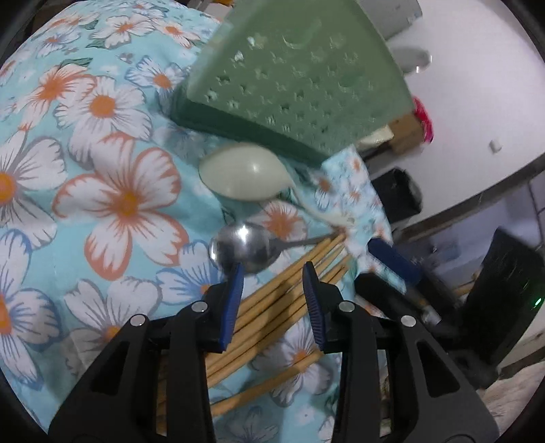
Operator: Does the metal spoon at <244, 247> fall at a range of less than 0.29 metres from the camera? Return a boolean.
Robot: True
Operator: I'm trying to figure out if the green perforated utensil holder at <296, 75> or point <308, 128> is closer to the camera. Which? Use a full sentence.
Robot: Of the green perforated utensil holder at <296, 75> and point <308, 128>, nearest the camera position is the green perforated utensil holder at <296, 75>.
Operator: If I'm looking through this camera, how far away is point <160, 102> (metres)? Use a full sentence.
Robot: The distance between the lens and point <160, 102> is 0.11 metres.
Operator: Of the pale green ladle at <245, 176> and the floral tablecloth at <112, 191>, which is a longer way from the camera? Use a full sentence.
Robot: Of the pale green ladle at <245, 176> and the floral tablecloth at <112, 191>, the one farther from the camera is the pale green ladle.
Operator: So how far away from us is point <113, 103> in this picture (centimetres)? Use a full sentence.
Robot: The camera sees point <113, 103> at a depth of 8 centimetres.
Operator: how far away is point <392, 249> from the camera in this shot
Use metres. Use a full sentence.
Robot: From the lens, point <392, 249> is about 0.15 metres away.
